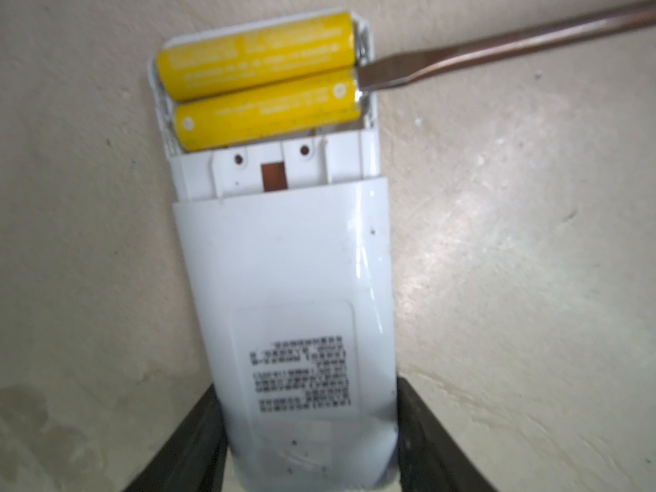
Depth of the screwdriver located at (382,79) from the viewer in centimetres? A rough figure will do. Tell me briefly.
Roughly 6 centimetres.

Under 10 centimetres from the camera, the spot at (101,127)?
yes

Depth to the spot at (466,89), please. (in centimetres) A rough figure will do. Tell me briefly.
Maybe 7 centimetres.

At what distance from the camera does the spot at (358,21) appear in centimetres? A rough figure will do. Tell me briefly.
Depth: 6 centimetres.

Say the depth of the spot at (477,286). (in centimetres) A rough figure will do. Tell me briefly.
It's 8 centimetres away.

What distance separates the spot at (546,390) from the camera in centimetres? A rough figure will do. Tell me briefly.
The camera is 10 centimetres from the spot at (546,390).

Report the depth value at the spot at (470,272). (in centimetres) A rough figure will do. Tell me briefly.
It's about 8 centimetres away.

